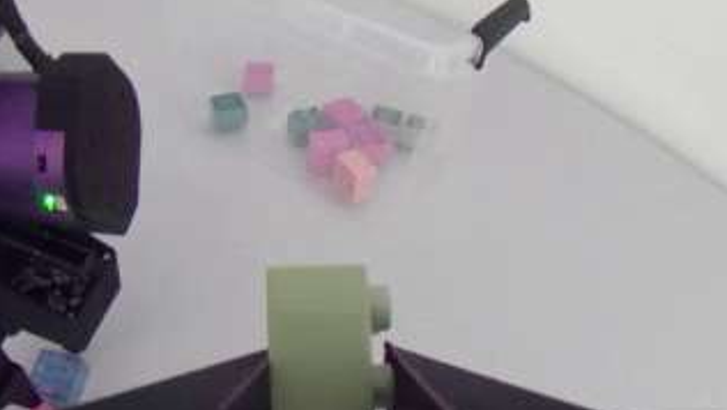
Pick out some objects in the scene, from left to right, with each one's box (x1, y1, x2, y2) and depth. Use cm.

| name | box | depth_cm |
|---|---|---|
| blue toy block | [30, 350, 90, 408] | 28.4 |
| teal cube | [209, 92, 248, 134] | 44.1 |
| pink cube | [242, 62, 274, 97] | 38.6 |
| teal cube | [288, 106, 331, 147] | 39.4 |
| pink cube | [306, 129, 352, 175] | 40.1 |
| pink cube | [322, 99, 368, 129] | 36.3 |
| pink cube | [334, 150, 377, 203] | 41.1 |
| pink cube | [345, 122, 393, 166] | 36.7 |

